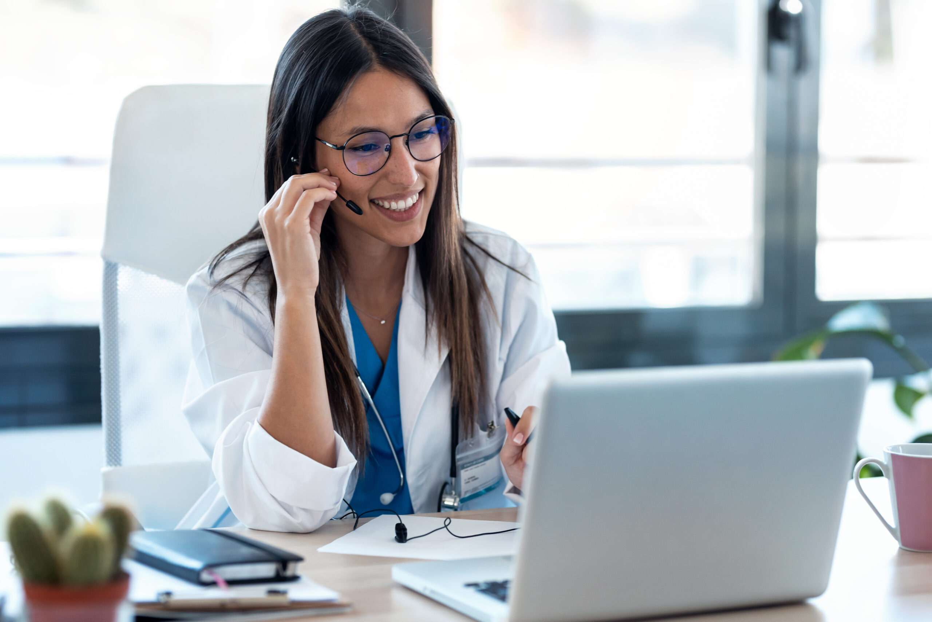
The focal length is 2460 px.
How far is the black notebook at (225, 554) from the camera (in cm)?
221.9
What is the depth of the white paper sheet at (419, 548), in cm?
234.9
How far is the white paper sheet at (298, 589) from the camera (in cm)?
220.3
